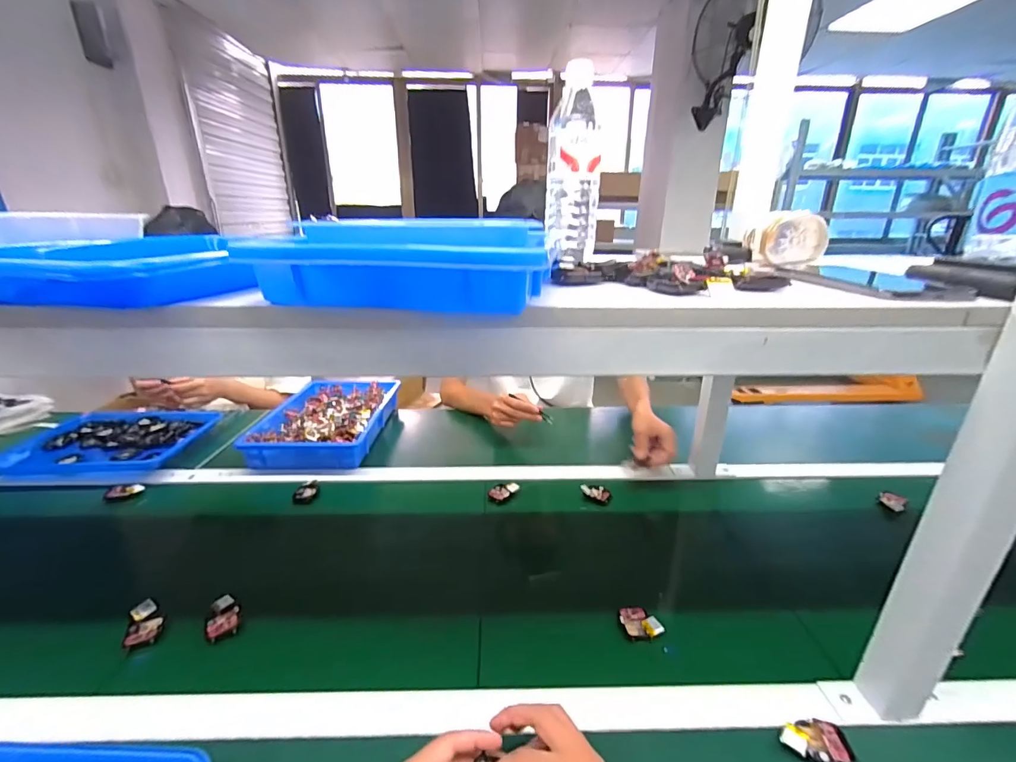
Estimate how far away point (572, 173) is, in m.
0.498
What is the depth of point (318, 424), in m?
0.948
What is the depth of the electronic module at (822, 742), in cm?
41.8
